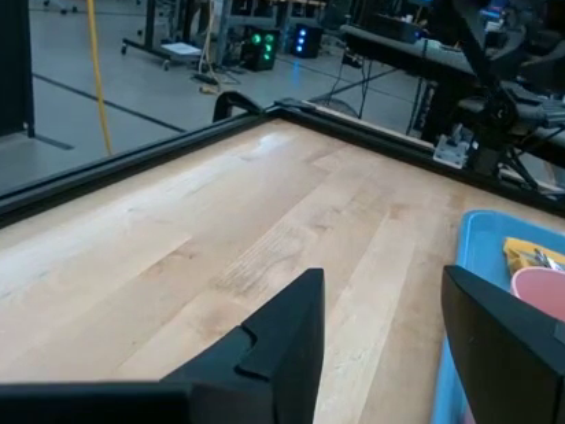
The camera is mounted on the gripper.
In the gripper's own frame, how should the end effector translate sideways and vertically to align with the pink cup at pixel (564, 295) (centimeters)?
12.9 cm to the right; 9.1 cm down.
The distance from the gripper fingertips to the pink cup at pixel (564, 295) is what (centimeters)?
21.2 cm.
